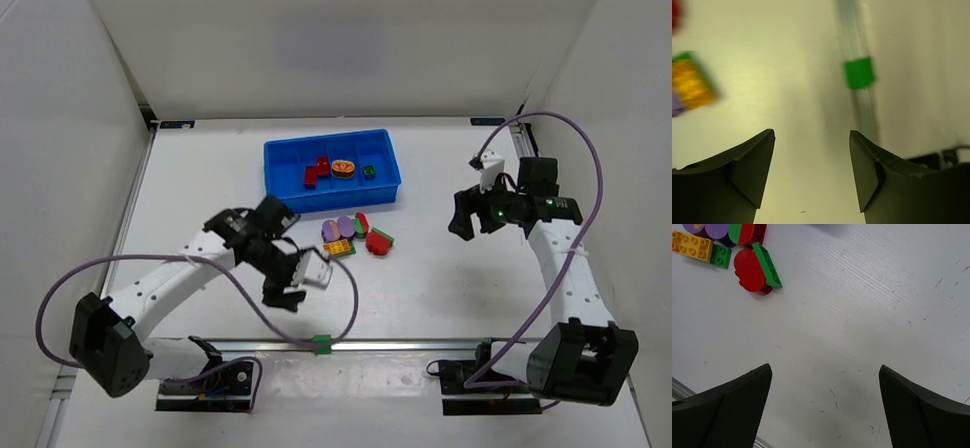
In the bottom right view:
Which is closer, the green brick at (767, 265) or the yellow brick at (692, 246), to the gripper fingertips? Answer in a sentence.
Pretty sure it's the green brick.
